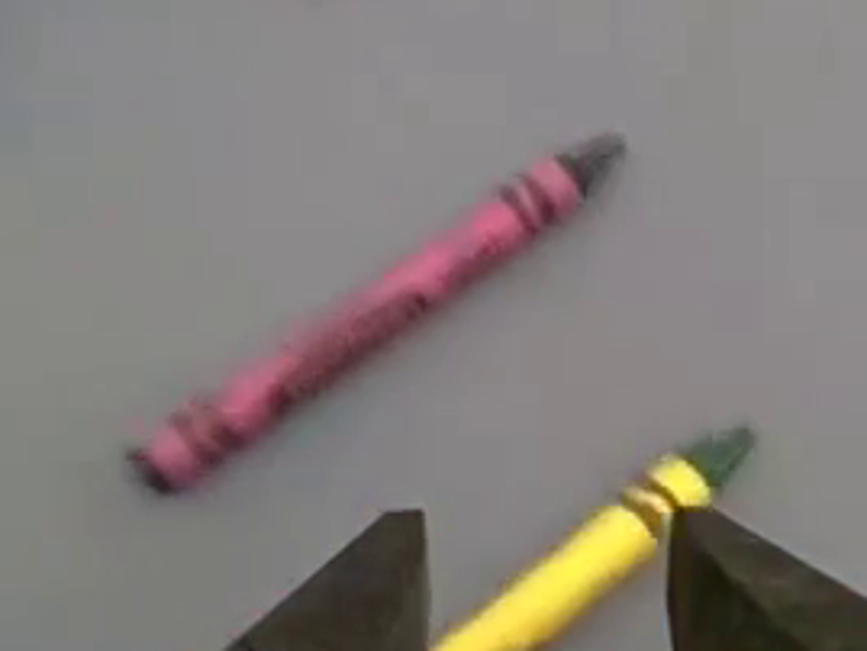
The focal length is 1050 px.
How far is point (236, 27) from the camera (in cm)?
17.6
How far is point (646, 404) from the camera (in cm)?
16.3
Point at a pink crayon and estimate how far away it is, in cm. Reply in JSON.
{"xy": [369, 317], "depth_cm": 15.7}
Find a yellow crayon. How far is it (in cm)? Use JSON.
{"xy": [559, 584], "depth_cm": 15.0}
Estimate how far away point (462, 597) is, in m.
0.153
